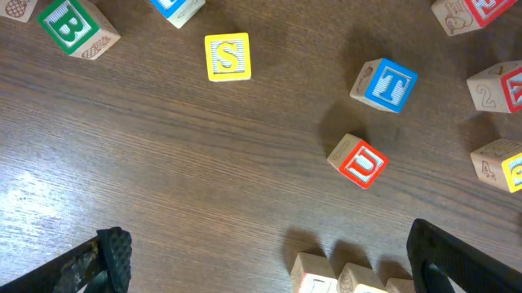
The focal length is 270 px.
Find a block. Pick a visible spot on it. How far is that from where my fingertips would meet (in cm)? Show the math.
Where the fingertips would meet: pixel (258, 240), depth ≈ 9.5 cm
Block: pixel (356, 159), depth ≈ 20.2 cm
Ahead = object depth − fingertip depth = 20.2 − 9.5 = 10.7 cm
Right of the fingertips ≈ 7.3 cm
Down from the fingertips ≈ -2.4 cm
Distance = √(ahead² + right² + down²) = √(10.7² + 7.3² + (-2.4)²) = 13.2 cm
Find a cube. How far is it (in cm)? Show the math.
Pixel: (385, 82)
Edges: (359, 73), (408, 97)
Size in the image = √((408 − 359)² + (97 − 73)²) = 55 px
True size ≈ 4.0 cm
Depth = focal length × true size / size in the image = 270 × 4.0 / 55 = 19.6 cm
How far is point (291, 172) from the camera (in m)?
0.235
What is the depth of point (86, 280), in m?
0.069
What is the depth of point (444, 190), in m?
0.243
